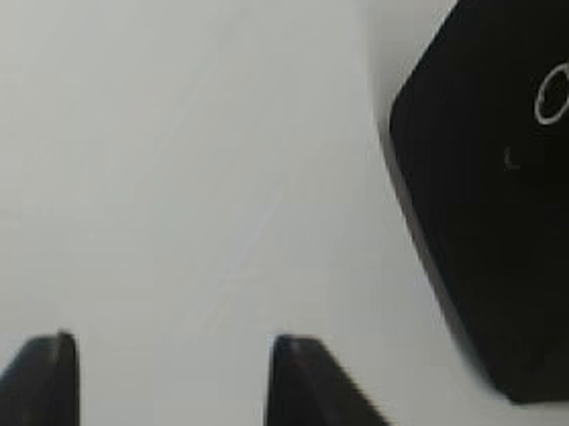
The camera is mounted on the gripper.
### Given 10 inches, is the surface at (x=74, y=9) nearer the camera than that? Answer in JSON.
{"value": false}

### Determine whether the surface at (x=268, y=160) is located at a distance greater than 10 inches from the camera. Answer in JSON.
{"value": true}

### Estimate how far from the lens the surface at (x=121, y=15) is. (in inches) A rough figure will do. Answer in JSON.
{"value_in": 21}

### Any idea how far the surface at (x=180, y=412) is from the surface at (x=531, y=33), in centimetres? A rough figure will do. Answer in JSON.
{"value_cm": 19}

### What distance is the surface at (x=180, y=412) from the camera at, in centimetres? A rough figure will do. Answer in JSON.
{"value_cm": 38}

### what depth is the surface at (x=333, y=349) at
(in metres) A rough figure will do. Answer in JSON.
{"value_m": 0.42}

